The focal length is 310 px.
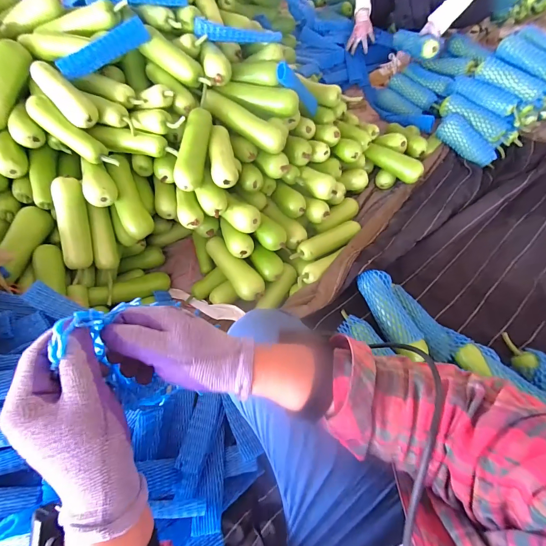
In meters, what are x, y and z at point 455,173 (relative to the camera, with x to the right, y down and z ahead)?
(0.616, -0.336, 1.056)

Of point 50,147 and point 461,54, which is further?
point 461,54

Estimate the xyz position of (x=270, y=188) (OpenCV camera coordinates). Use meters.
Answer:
(-0.006, -0.253, 0.930)

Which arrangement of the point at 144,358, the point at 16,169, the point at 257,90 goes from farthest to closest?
the point at 257,90
the point at 16,169
the point at 144,358

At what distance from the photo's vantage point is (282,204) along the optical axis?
36.46 inches

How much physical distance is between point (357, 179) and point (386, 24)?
2.970ft

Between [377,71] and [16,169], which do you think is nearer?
[16,169]

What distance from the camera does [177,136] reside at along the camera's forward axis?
0.86 m

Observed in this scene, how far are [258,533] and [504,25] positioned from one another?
7.153 feet

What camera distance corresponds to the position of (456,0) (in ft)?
3.73

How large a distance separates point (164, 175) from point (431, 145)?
3.033 feet

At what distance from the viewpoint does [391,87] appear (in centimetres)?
130.0

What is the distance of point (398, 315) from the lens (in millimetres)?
771

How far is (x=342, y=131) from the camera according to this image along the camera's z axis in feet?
3.41

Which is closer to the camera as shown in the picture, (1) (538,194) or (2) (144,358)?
(2) (144,358)

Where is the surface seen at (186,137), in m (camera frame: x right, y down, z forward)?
(-0.217, -0.338, 0.783)

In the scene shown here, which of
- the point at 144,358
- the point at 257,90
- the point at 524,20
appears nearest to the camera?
the point at 144,358

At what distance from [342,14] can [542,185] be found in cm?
131.3

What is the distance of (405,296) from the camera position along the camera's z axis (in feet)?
2.75

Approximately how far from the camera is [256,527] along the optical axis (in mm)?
628

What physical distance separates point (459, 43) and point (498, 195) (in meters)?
0.72

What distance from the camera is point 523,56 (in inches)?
39.43

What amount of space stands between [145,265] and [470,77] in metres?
1.28
